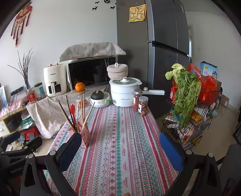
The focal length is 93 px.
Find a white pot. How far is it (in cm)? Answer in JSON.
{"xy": [125, 93], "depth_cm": 62.7}
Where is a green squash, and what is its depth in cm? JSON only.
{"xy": [98, 96], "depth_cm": 67.7}
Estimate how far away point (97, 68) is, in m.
0.779
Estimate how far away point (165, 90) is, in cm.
89.7
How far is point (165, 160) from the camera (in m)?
0.303
